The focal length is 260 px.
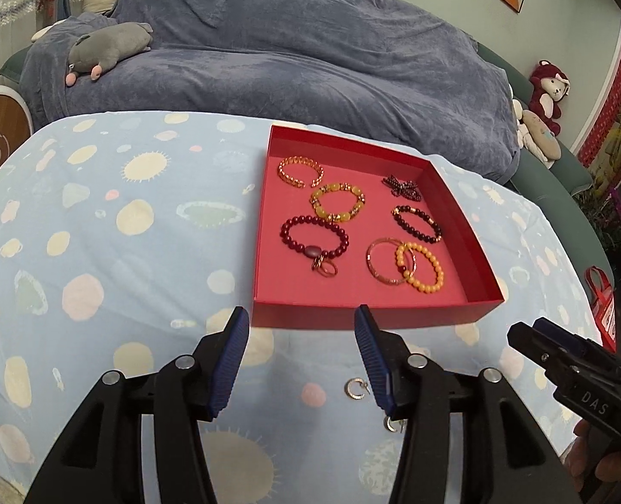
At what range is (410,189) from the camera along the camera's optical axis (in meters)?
0.360

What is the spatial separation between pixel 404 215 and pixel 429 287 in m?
0.114

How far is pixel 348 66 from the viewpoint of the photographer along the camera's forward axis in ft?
3.141

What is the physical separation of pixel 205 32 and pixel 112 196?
3.784 feet

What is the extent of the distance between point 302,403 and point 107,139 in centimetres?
44.4

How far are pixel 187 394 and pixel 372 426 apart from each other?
16.4 cm

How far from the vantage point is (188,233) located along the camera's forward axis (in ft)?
0.775

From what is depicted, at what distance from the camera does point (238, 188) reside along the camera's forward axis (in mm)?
291

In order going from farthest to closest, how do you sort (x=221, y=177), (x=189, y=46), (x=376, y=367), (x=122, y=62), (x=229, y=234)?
(x=189, y=46) > (x=122, y=62) > (x=221, y=177) > (x=229, y=234) > (x=376, y=367)

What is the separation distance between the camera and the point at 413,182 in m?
0.385

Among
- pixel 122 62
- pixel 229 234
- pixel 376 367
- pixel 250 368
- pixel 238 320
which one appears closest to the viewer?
pixel 376 367

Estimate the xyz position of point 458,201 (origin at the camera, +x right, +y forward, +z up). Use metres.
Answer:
(0.258, 0.402, 0.086)

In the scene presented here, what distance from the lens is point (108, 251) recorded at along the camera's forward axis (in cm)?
19.8

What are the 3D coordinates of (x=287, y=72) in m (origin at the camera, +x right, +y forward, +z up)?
(-0.073, 0.747, 0.610)

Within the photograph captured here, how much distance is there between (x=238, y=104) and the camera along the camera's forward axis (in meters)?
0.711

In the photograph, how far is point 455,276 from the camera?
0.940 feet

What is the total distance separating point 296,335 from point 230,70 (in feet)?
2.844

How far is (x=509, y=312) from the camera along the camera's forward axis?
0.273 meters

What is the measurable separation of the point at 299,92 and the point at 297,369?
80.7 cm

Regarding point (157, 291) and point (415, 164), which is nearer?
point (157, 291)

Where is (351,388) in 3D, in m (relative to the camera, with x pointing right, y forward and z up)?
(0.033, 0.186, -0.107)

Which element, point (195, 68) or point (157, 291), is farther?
point (195, 68)

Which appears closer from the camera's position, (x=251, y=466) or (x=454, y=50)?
(x=251, y=466)
